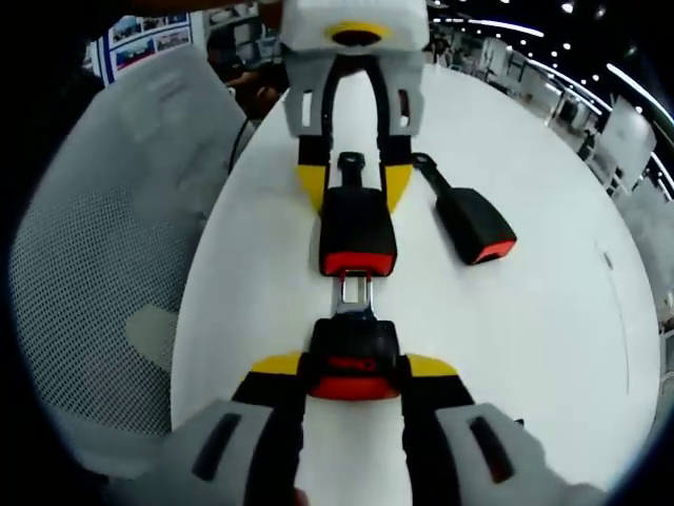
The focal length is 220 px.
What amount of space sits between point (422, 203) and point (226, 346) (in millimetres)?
205

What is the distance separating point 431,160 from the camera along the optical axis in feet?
0.768

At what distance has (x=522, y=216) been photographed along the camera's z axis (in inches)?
8.16

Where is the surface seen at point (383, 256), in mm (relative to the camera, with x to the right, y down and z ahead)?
(24, -1, 136)

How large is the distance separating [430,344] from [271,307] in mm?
110

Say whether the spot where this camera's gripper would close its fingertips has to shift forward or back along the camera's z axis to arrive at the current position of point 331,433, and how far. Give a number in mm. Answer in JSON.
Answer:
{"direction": "back", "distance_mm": 23}

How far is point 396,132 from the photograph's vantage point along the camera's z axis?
135 mm

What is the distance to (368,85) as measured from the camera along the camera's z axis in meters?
0.432

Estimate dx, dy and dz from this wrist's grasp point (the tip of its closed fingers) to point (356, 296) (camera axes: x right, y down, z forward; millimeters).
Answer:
(4, -36, 25)

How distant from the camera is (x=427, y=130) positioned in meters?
0.298

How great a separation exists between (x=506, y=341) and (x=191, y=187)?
0.337 m

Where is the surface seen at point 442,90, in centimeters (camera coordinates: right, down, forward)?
(31.6, -53.8, 51.0)

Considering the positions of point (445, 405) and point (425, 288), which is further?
point (425, 288)

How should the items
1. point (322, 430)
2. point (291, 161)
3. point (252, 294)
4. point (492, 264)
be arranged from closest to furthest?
point (322, 430), point (252, 294), point (492, 264), point (291, 161)

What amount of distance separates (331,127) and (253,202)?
0.102 meters

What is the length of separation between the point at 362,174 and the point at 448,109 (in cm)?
37.5

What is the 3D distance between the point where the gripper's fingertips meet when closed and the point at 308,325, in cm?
3.6

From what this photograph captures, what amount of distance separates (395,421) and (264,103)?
1.781 meters

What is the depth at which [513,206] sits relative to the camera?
21.5cm

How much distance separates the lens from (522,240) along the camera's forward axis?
0.186 meters

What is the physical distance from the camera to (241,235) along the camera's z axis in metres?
0.175

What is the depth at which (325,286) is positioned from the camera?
0.506ft

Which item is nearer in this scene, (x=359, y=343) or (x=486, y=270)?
(x=359, y=343)

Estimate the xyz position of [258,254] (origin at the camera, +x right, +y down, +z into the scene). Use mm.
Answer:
(-67, -3, 166)

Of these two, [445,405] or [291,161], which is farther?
[291,161]

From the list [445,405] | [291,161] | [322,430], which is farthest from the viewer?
[291,161]

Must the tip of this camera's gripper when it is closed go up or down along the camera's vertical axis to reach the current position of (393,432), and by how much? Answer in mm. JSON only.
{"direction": "down", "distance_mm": 44}
